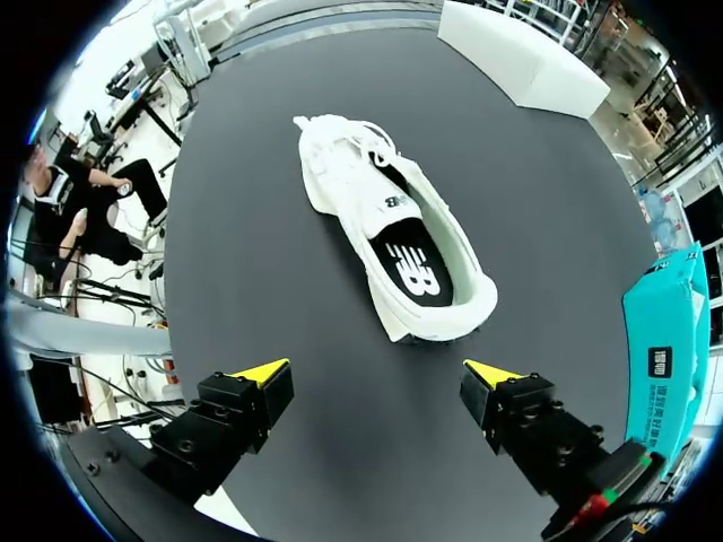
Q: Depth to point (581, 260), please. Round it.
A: 0.25 m
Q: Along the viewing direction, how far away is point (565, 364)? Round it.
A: 0.22 m
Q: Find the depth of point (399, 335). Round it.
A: 0.22 m
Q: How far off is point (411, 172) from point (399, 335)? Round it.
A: 0.15 m
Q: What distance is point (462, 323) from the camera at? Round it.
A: 0.15 m
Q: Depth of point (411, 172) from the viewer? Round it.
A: 0.17 m
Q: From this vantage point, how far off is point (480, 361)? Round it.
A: 0.23 m
